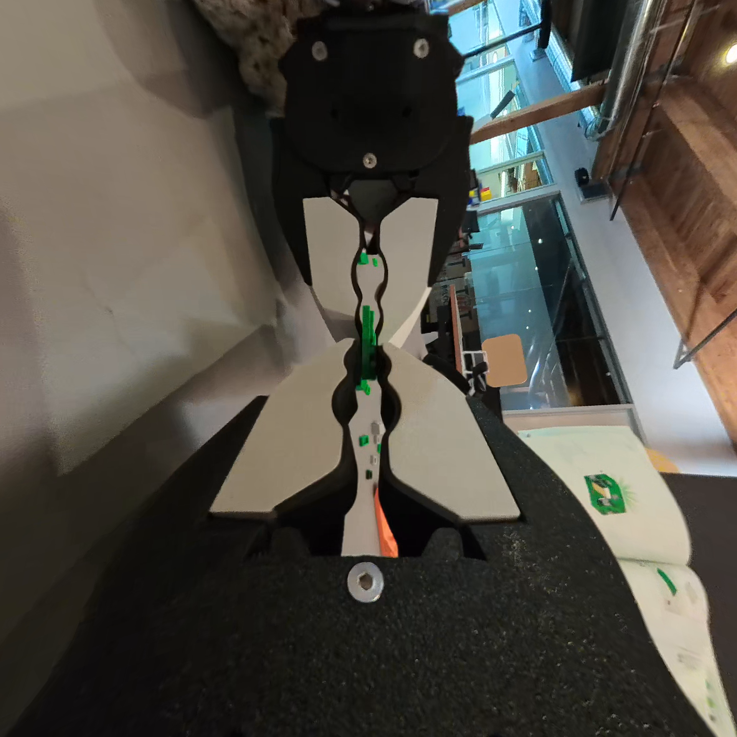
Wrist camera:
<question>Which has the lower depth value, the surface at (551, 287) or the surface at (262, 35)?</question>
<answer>surface at (262, 35)</answer>
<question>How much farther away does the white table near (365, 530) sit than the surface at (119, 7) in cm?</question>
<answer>15.3</answer>
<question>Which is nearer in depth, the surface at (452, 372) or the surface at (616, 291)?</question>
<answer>surface at (452, 372)</answer>
